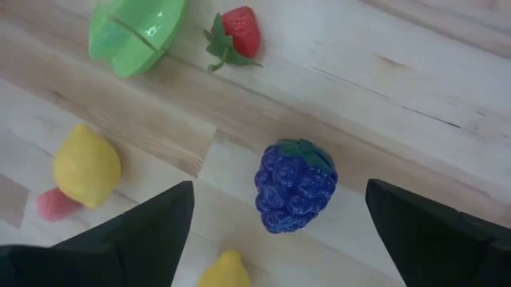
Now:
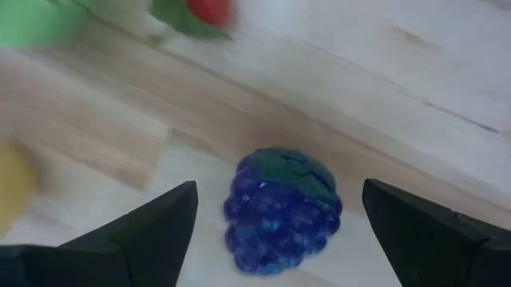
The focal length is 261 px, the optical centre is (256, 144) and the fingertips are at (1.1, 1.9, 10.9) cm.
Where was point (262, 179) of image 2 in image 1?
[281, 155]
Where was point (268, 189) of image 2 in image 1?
[285, 161]
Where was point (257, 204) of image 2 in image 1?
[278, 171]
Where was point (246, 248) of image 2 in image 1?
[270, 206]
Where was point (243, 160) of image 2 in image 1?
[268, 147]
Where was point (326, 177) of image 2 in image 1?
[327, 158]
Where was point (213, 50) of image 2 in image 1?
[247, 74]
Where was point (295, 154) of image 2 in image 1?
[305, 141]
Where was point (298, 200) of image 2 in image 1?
[305, 168]
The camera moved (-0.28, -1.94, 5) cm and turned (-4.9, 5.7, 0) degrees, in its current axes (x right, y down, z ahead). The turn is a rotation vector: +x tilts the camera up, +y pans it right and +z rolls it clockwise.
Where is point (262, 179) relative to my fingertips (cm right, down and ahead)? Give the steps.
Match in image 1: (281, 155)
Lens distortion: small
Without the rotation = (281, 155) rotated by (4.9, -5.7, 0) degrees = (255, 133)
Shift in y = 133 - 179 = -46 px
Pixels from centre = 133 - 144 = -11 px
Depth = (focal length * move down - pixels from centre * move ahead) / shift = (261 * (-1.94) - (-11) * 5) / (-46) = (-506.34 - (-55)) / (-46) = -451.34 / (-46) = 9.8 cm
Right of the camera = (x - centre x) * depth / focal length = (262 - 256) * 9.8 / 261 = 0.2 cm
Down from the camera = (y - centre y) * depth / focal length = (179 - 144) * 9.8 / 261 = 1.3 cm
From the fingertips = (right, down, depth) - fingertips = (0.2, 1.3, 9.8) - (1.1, 1.9, 10.9) = (-0.9, -0.6, -1.1) cm
Between the fingers? yes
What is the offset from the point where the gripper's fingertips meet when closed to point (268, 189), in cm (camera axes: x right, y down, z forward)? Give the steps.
Match in image 1: (285, 161)
Lens distortion: small
Without the rotation = (285, 161) rotated by (4.9, -5.7, 0) degrees = (259, 139)
Shift in y = 139 - 189 = -50 px
Pixels from centre = 139 - 144 = -5 px
Depth = (focal length * move down - pixels from centre * move ahead) / shift = (261 * (-1.94) - (-5) * 5) / (-50) = (-506.34 - (-25)) / (-50) = -481.34 / (-50) = 9.6 cm
Right of the camera = (x - centre x) * depth / focal length = (268 - 256) * 9.6 / 261 = 0.4 cm
Down from the camera = (y - centre y) * depth / focal length = (189 - 144) * 9.6 / 261 = 1.7 cm
From the fingertips = (right, down, depth) - fingertips = (0.4, 1.7, 9.6) - (1.1, 1.9, 10.9) = (-0.7, -0.2, -1.3) cm
Between the fingers? yes
